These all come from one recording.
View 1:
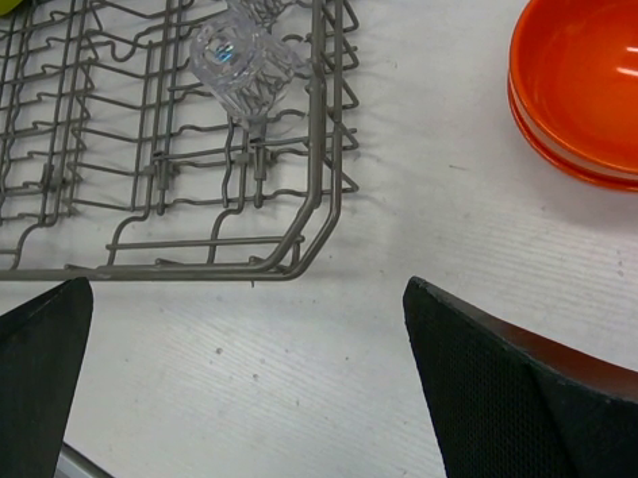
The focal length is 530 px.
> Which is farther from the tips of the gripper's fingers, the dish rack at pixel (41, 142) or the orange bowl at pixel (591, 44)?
the dish rack
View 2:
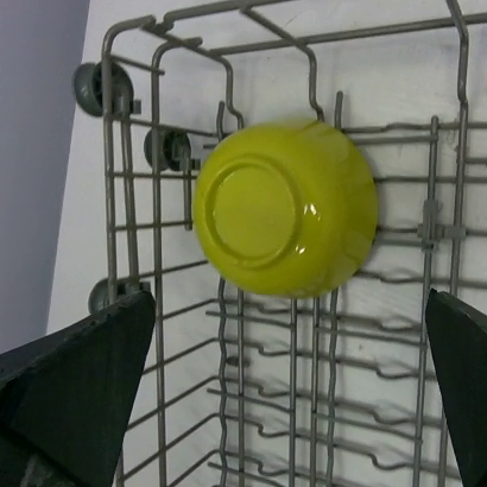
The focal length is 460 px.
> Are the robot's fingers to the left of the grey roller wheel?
no
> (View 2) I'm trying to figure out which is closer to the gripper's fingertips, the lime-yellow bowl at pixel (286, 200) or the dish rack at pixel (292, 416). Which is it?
the lime-yellow bowl
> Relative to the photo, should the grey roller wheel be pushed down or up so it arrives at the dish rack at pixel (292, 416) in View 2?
down
